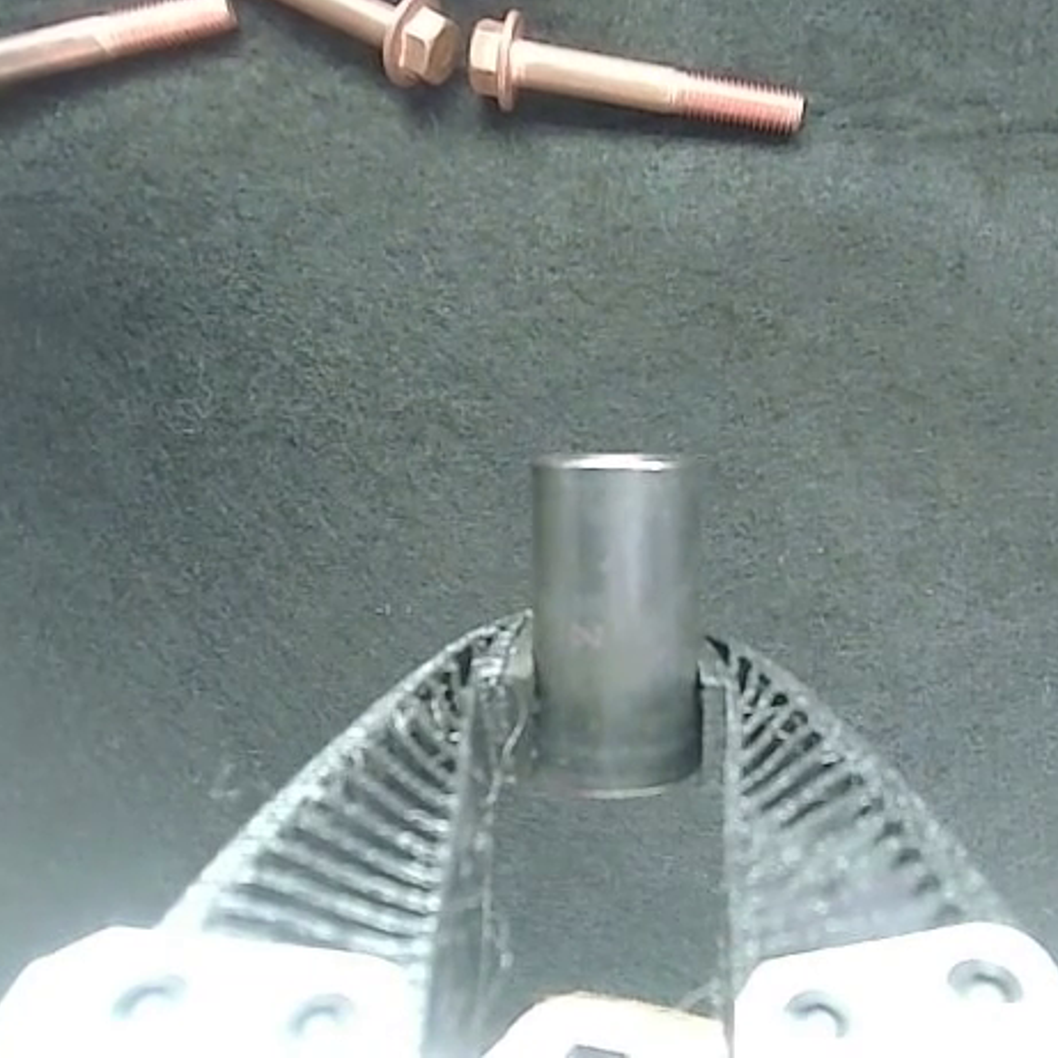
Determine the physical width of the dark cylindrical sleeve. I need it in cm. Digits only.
1.8
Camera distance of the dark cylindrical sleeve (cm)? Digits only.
11.2
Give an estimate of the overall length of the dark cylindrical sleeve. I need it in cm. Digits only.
3.8
